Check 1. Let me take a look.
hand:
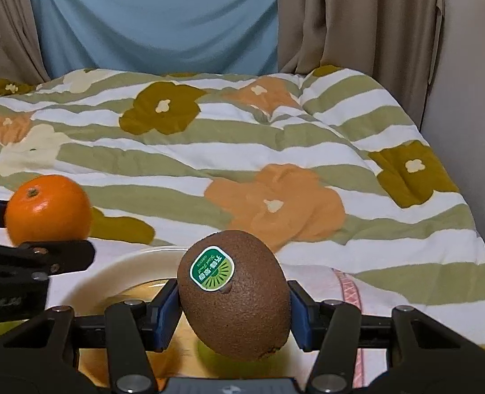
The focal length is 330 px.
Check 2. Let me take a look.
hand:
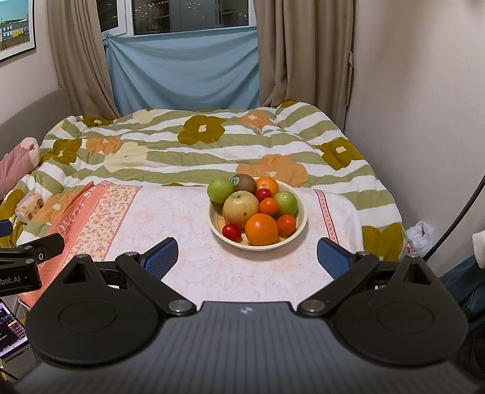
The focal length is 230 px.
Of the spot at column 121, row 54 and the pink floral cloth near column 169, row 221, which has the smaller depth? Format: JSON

{"result": "pink floral cloth near column 169, row 221"}

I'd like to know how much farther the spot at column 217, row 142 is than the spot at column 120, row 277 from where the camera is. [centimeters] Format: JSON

{"result_cm": 95.6}

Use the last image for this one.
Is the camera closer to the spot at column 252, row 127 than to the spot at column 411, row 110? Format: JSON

{"result": false}

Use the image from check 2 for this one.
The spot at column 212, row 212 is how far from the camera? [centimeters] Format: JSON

{"result_cm": 45.6}

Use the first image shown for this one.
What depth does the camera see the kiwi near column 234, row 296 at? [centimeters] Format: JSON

{"result_cm": 11.6}

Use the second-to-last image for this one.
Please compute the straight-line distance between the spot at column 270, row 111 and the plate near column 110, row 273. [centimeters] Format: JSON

{"result_cm": 79.2}

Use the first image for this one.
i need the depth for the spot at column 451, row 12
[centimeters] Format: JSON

{"result_cm": 87.9}

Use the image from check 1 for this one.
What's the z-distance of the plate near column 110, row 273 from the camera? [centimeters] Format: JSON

{"result_cm": 28.1}

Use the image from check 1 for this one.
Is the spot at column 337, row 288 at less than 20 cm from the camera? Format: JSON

{"result": false}

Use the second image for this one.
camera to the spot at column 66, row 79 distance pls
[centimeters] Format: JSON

{"result_cm": 118.4}

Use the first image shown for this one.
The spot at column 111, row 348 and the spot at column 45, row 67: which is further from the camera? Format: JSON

{"result": "spot at column 45, row 67"}

